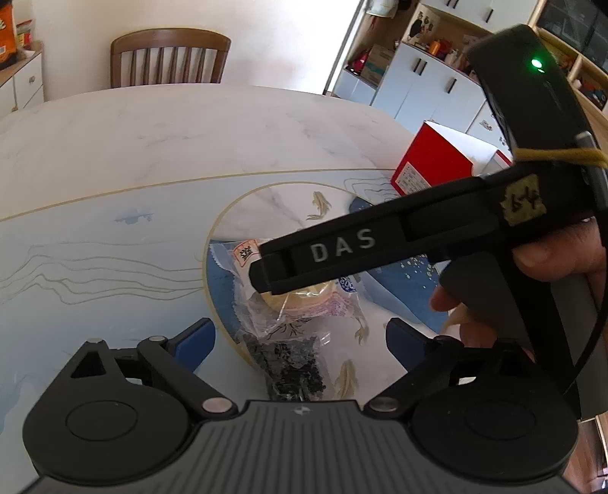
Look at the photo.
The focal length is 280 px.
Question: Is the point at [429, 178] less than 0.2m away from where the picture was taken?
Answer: no

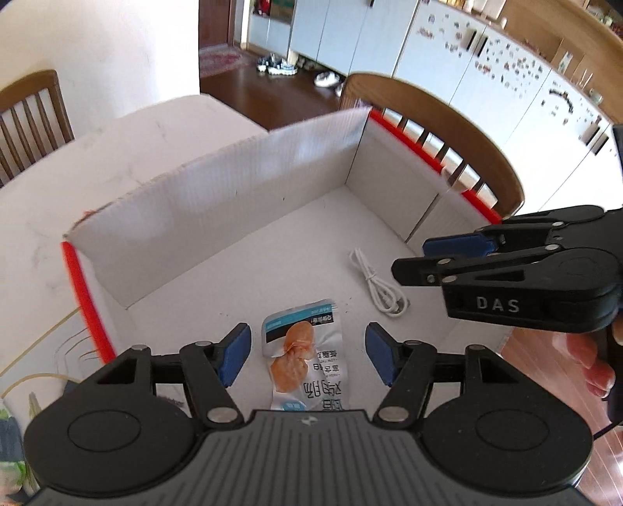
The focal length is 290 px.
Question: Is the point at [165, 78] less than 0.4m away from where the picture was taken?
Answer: no

